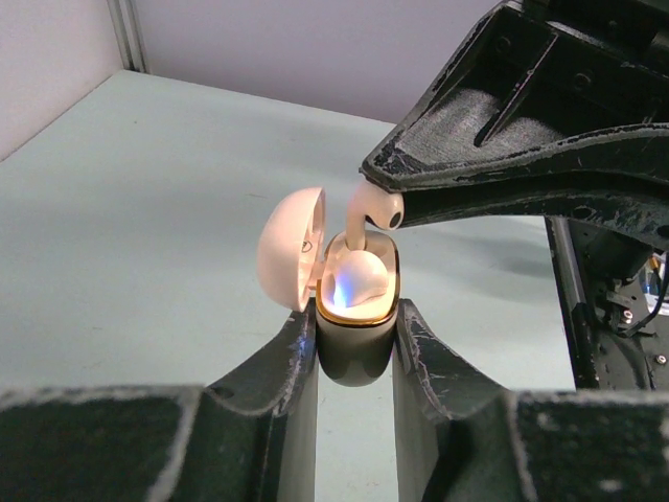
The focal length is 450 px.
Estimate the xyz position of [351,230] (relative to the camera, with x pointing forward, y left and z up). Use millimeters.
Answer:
(131, -5, 6)

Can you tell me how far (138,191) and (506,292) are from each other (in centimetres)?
46.5

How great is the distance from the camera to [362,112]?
805 mm

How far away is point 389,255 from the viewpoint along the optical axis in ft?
0.430

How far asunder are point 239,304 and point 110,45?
0.554 metres

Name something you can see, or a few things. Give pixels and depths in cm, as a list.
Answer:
- cream-white charging case (358, 314): 11.7 cm

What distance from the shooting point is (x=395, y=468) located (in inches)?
14.50

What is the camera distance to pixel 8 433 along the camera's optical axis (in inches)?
1.40

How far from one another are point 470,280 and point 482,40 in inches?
15.77

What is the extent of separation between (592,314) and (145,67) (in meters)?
0.826

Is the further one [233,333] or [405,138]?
[233,333]

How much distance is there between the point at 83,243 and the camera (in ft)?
1.678

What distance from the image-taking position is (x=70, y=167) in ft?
1.953

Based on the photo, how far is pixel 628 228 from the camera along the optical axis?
156mm

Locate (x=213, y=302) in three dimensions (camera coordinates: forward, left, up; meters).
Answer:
(0.471, 0.123, -0.053)

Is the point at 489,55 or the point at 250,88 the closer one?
the point at 489,55

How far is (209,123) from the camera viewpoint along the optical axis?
692 millimetres

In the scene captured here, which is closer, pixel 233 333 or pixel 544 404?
pixel 544 404
